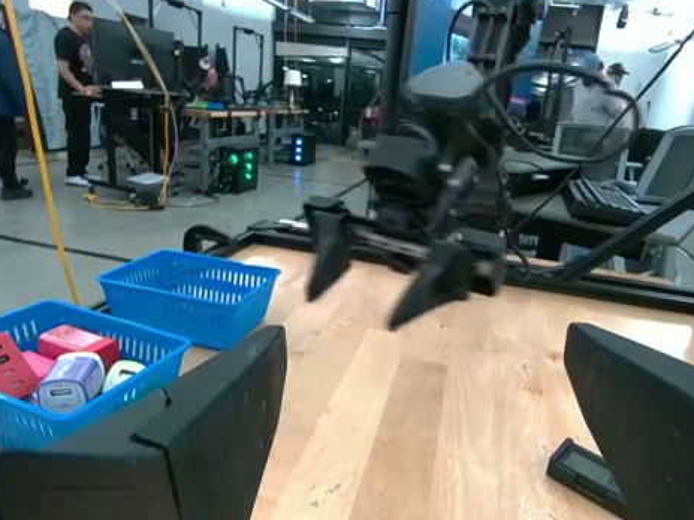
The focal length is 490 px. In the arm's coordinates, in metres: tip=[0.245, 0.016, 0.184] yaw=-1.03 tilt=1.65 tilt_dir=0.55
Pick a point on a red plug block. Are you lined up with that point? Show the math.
Red plug block: pixel (65, 339)
Going straight down, the gripper lands: below the image
Gap right in the image ≈ -0.238 m
Gap up in the image ≈ 0.235 m
Image right, in the arm's axes = (cos(yaw), sin(yaw)) = (cos(-1.03), sin(-1.03)) = (0.515, -0.857)
Image up, in the arm's axes = (-sin(yaw), cos(yaw)) = (0.857, 0.515)
Move = gap right × image right + gap up × image up = -0.238 × (0.515, -0.857) + 0.235 × (0.857, 0.515) = (0.079, 0.325) m
Goal = tip + move = (0.245, 0.016) + (0.079, 0.325) = (0.324, 0.341) m
Distance to move = √(0.079² + 0.325²) = 0.334 m
Lined up (within 0.02 m)? 0.334 ≥ 0.02, so no
